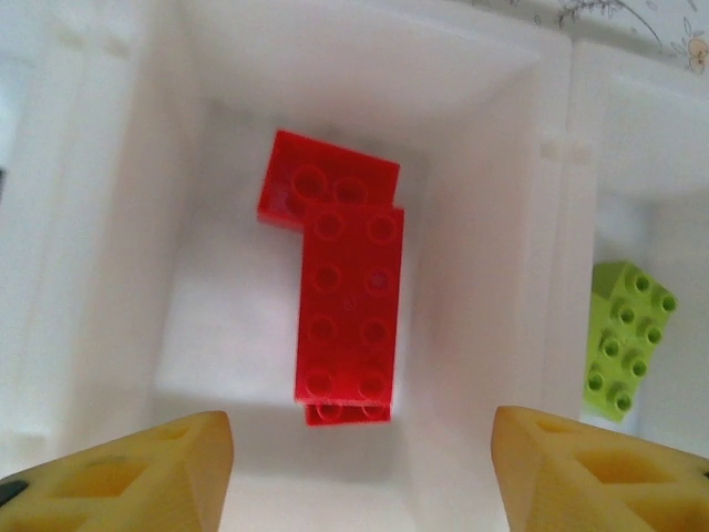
approach-axis distance from the fingertips to the red bricks @ (349, 299) (centimeters): 5
